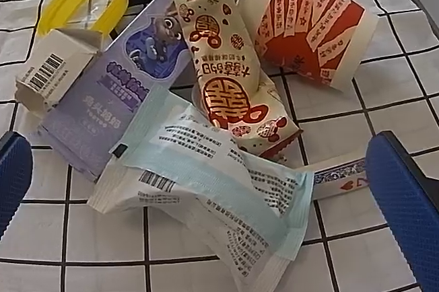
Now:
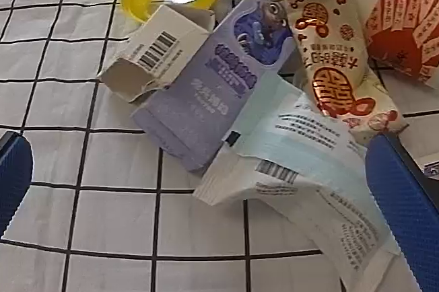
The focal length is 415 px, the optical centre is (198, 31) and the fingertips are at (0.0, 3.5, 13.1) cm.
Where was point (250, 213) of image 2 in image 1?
[150, 221]
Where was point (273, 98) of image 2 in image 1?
[160, 111]
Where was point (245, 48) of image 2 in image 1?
[137, 63]
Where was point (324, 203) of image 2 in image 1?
[205, 211]
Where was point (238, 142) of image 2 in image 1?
[125, 154]
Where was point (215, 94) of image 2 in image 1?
[107, 109]
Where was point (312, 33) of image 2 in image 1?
[204, 44]
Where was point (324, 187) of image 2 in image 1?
[200, 195]
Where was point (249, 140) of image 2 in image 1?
[135, 151]
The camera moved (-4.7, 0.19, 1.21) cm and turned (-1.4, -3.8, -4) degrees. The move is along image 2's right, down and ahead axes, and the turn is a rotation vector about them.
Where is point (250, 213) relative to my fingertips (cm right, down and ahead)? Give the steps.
In image 1: (150, 221)
Lens distortion: too large to triangulate
Depth by eye ≈ 20.2 cm
Right of the camera ≈ 2.7 cm
Down from the camera ≈ 9.6 cm
From the fingertips = (right, down, depth) - fingertips = (2.7, 9.6, 20.2) - (0.0, 3.5, 13.1) = (2.7, 6.1, 7.1) cm
Would the fingertips close on that exact spot? no
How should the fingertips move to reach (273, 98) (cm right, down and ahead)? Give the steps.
In image 1: (160, 111)
Lens distortion: small
Without the rotation = (160, 111) rotated by (1.4, 3.8, 4) degrees = (183, 98)
Shift in x = 183 - 273 = -90 px
Pixels from centre = 183 - 198 = -15 px
Depth = (focal length · move right - pixels from centre · move ahead) / shift = (415 · (-4.7) - (-15) · 1.21) / (-90) = (-1950.5 - (-18.15)) / (-90) = -1932.35 / (-90) = 21.5 cm
Right of the camera = (x - centre x) · depth / focal length = (273 - 198) · 21.5 / 415 = 3.9 cm
Down from the camera = (y - centre y) · depth / focal length = (98 - 31) · 21.5 / 415 = 3.5 cm
From the fingertips = (right, down, depth) - fingertips = (3.9, 3.5, 21.5) - (0.0, 3.5, 13.1) = (3.9, 0.0, 8.4) cm
Would the fingertips close on that exact spot? no
